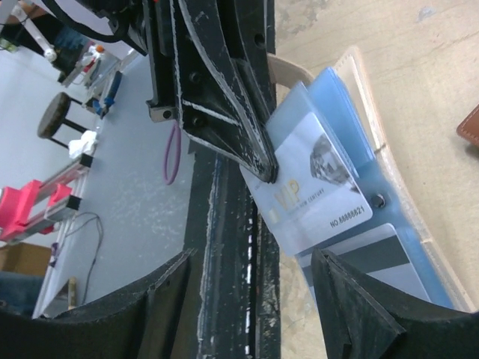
the credit cards @ 315,198 horizontal side vs hand: right
depth reading for the credit cards @ 315,198 (millimetres): 161
